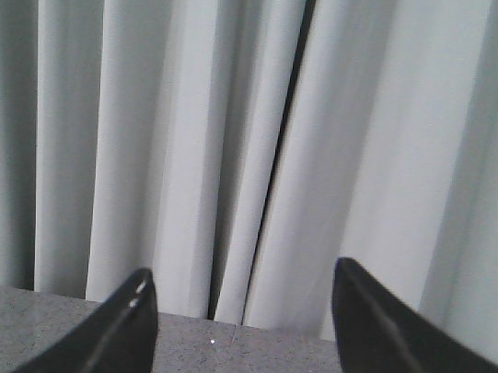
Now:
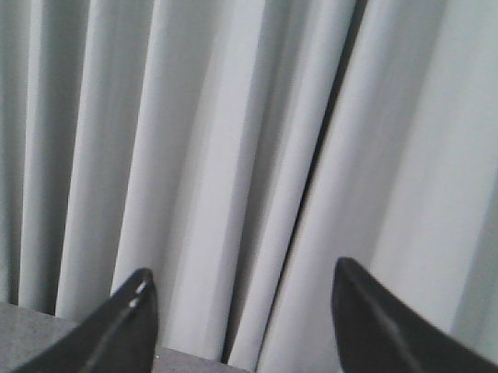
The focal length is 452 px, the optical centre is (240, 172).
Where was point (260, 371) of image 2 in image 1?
[246, 323]
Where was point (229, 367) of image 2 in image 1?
[215, 322]
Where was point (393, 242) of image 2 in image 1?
[368, 184]
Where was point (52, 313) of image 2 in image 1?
[30, 288]
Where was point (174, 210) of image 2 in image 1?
[145, 172]
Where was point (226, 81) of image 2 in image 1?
[186, 31]
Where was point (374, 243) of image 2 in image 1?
[349, 187]
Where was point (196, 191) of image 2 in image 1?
[166, 150]
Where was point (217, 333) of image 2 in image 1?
[201, 291]
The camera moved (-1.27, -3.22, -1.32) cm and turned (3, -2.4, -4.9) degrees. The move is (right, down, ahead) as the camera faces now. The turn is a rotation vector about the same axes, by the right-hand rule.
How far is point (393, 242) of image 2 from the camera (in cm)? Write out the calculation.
Match in image 1: (368, 184)
Lens distortion: small
With the camera's turn undone = (368, 184) rotated by (-3, 2.4, 4.9) degrees = (387, 220)
Disparity in y = 220 - 242 = -22 px
Pixels from centre = 220 - 172 = 48 px
Depth = (focal length * move down - pixels from centre * move ahead) / disparity = (452 * (-3.22) - 48 * (-1.32)) / (-22) = (-1455.44 - (-63.36)) / (-22) = -1392.08 / (-22) = 63.3 cm
